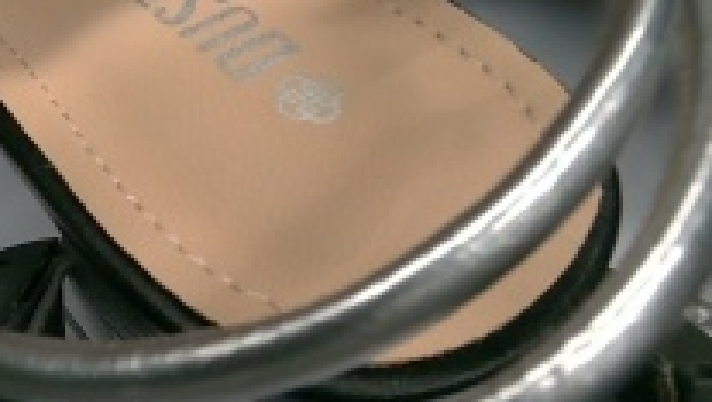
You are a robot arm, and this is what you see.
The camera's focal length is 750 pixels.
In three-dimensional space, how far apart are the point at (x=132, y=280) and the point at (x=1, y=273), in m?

I get 0.019 m.

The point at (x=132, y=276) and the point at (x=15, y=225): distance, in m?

~0.088 m

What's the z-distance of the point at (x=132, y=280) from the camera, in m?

Estimated at 0.070 m.

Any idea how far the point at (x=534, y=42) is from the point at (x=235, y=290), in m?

It's about 0.149 m.

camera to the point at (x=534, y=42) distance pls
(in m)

I'd say 0.199 m.

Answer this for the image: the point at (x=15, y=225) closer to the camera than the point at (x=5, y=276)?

No

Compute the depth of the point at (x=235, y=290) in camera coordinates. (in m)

Approximately 0.069 m.

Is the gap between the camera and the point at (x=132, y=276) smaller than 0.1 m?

Yes

